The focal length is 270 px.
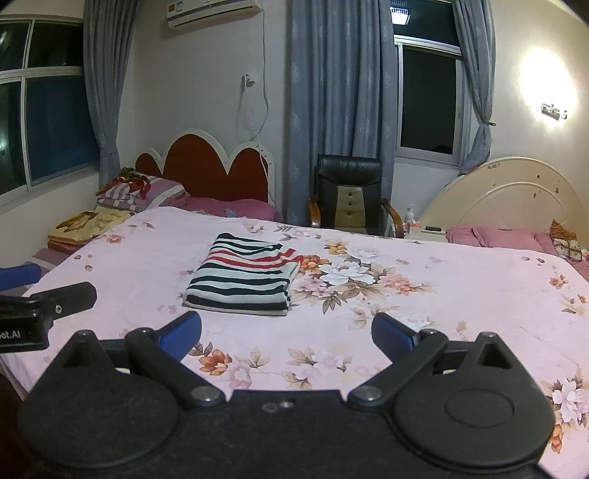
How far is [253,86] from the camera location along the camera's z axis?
6.007ft

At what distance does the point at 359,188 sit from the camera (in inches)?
68.95

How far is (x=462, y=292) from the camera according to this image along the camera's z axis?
1.983ft

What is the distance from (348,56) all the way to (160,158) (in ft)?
5.829

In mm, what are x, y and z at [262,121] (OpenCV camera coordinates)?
(-214, -1012, 1939)

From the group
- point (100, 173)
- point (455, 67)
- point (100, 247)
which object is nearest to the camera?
point (100, 247)

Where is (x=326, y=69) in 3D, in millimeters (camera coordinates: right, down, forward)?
(252, -1268, 1587)

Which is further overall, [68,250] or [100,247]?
[68,250]

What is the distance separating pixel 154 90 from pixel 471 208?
2882 millimetres

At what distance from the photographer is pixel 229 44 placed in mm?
1691

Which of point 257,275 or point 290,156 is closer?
point 257,275

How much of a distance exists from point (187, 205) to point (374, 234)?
4.588 feet

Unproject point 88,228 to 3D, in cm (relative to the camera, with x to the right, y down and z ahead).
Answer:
(-126.7, -15.0, 137.3)

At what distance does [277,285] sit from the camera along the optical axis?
1.896 ft

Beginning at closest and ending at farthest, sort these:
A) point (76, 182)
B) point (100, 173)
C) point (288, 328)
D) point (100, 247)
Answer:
point (288, 328) < point (100, 247) < point (76, 182) < point (100, 173)

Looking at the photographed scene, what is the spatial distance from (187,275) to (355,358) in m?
0.452

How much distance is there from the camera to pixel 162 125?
6.818 ft

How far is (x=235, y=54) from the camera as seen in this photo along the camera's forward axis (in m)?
1.726

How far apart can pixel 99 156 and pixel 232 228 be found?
1914mm

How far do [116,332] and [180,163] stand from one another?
2.014m

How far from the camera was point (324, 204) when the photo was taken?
69.93 inches

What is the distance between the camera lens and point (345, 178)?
5.695ft

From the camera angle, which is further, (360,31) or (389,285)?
(360,31)
